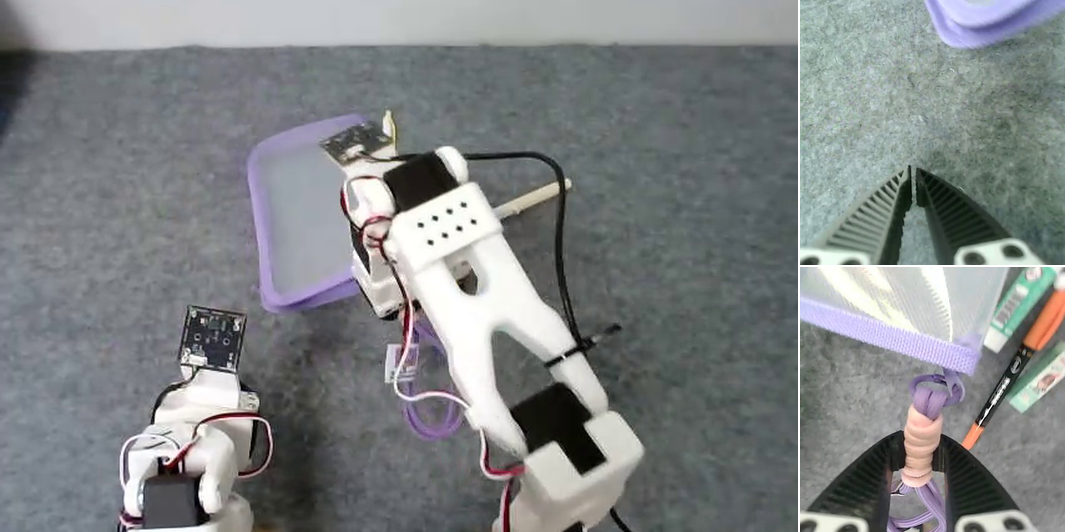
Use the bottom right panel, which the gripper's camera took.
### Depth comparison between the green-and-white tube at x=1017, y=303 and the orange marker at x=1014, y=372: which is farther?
Between the orange marker at x=1014, y=372 and the green-and-white tube at x=1017, y=303, the one that lies farther from the camera is the orange marker.

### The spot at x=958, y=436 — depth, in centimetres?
The range from the camera to the spot at x=958, y=436 is 22.6 centimetres.

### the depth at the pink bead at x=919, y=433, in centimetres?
The depth of the pink bead at x=919, y=433 is 11.0 centimetres.

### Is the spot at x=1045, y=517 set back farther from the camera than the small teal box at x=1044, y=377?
yes

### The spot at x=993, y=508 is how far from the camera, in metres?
From where the picture was taken, the spot at x=993, y=508 is about 0.080 metres away.

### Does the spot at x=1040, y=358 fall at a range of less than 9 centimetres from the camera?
no

